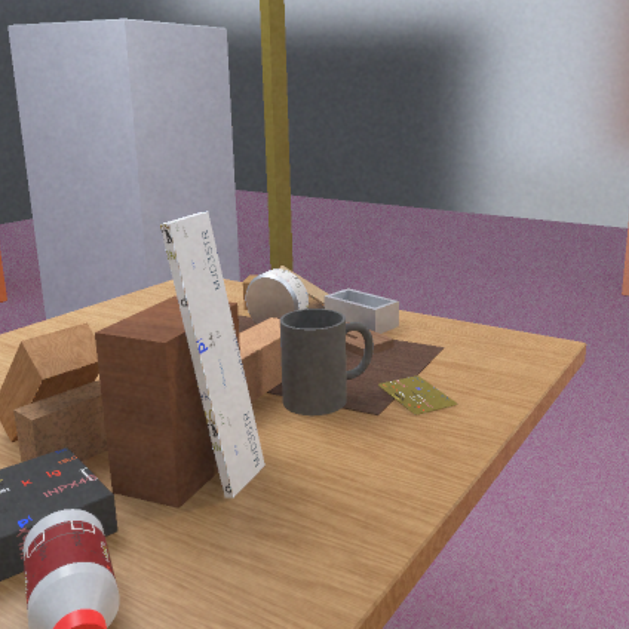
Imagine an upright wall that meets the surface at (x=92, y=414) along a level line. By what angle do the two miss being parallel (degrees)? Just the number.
0
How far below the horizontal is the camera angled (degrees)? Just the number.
19
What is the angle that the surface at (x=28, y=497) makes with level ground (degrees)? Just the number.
0
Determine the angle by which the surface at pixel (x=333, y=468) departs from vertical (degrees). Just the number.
90
